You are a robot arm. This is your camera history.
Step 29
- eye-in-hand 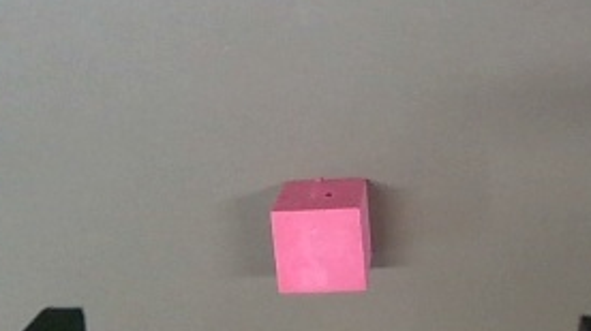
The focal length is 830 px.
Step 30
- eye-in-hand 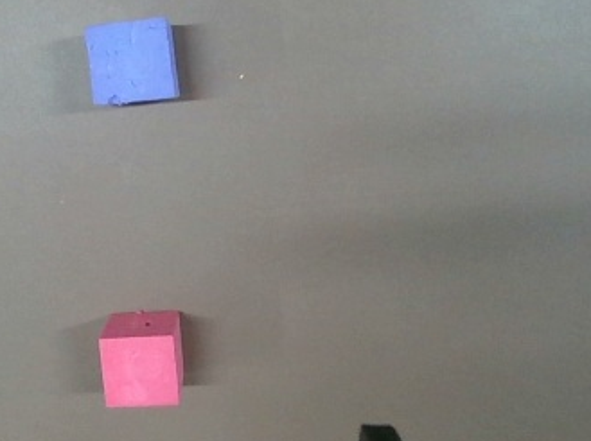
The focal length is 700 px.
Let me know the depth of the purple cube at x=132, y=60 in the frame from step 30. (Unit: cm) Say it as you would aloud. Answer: fifty-one centimetres
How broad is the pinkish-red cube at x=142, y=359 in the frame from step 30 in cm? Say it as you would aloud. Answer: seven centimetres
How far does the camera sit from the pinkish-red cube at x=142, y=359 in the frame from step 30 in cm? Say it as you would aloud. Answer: fifty-five centimetres
